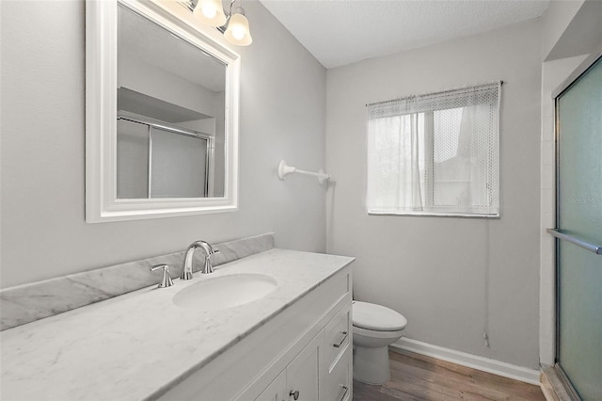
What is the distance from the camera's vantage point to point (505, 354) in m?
1.84

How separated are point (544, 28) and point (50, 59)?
252 centimetres

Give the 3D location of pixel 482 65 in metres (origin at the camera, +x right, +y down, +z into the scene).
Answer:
(1.27, -0.95, 1.91)

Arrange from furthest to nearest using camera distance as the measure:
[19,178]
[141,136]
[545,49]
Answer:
[545,49]
[141,136]
[19,178]

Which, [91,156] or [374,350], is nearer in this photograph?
[91,156]

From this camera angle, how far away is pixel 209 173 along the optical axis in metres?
1.33

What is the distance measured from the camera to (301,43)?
6.78 ft

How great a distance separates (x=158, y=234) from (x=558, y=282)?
2281mm

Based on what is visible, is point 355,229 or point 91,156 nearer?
point 91,156

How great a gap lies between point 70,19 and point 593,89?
2.16 metres

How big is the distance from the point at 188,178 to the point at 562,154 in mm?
2119

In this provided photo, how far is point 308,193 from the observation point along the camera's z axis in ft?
7.14

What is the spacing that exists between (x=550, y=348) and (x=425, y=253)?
897 millimetres

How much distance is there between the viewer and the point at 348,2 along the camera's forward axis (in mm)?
1628

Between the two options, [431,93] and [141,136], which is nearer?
[141,136]

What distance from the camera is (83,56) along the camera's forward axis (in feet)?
2.83

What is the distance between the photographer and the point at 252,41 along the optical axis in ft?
5.18

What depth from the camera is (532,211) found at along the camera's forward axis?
1777 mm

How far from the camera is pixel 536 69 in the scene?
5.79 ft

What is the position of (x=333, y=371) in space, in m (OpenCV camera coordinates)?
(0.15, 0.78, 1.25)

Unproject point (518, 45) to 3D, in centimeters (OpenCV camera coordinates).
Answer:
(145, -103, 181)

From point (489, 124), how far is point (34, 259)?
95.4 inches

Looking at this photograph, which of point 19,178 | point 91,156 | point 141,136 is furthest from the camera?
point 141,136
